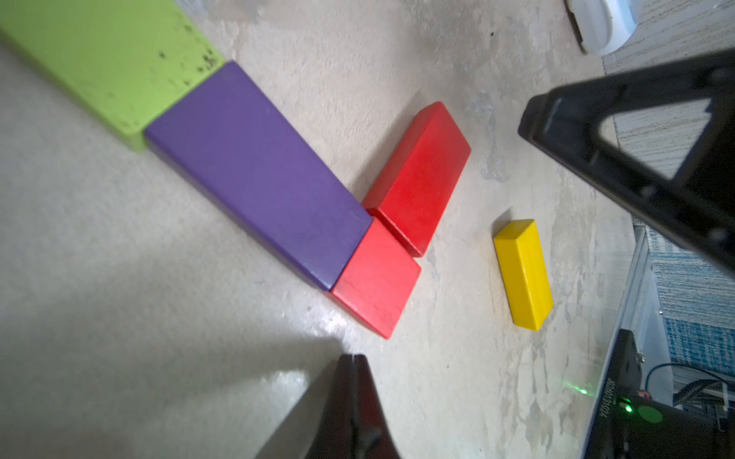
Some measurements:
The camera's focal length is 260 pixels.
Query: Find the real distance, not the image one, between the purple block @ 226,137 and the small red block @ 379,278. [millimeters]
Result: 62
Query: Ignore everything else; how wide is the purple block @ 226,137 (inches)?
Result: 1.1
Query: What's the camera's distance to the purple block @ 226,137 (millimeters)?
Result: 65
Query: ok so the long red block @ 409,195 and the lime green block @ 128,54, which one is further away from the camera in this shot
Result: long red block
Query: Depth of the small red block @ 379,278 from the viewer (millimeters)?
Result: 91
